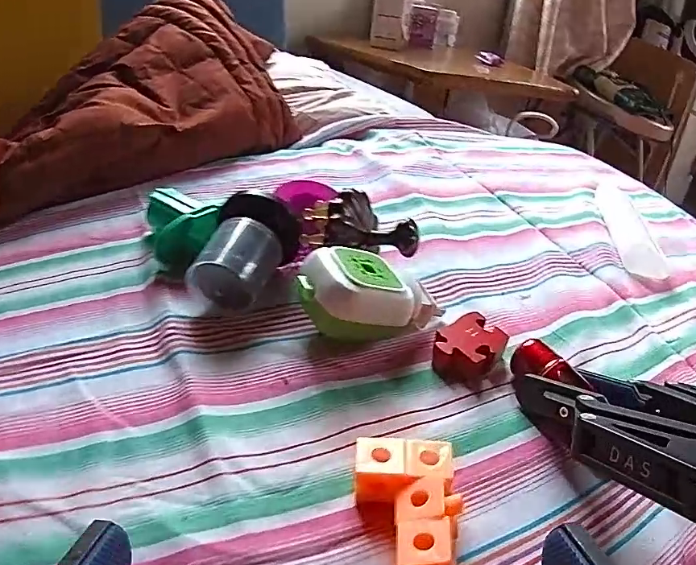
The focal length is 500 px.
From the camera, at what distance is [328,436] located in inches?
8.50

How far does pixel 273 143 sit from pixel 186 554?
44.0cm

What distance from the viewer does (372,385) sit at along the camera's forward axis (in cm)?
24.8

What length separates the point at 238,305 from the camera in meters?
0.277

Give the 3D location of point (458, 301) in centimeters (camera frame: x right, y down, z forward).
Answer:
(7.3, 1.1, 32.2)

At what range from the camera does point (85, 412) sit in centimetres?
20.8

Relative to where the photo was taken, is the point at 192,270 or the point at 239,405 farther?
the point at 192,270

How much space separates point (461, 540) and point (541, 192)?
422mm

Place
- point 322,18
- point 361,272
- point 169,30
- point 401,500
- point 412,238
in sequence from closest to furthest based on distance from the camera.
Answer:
point 401,500
point 361,272
point 412,238
point 169,30
point 322,18

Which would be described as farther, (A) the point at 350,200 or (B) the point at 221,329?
(A) the point at 350,200

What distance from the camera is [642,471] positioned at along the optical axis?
0.467 ft

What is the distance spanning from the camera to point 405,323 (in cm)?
26.8

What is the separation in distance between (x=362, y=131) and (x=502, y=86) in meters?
0.576

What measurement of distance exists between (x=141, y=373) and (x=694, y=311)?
433 mm

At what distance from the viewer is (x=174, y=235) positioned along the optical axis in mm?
302

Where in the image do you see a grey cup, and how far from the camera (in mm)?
(235, 268), 262 mm

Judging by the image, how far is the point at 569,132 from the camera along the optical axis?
1635 mm

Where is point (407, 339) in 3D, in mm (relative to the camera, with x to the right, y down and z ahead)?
(34, 32, 283)
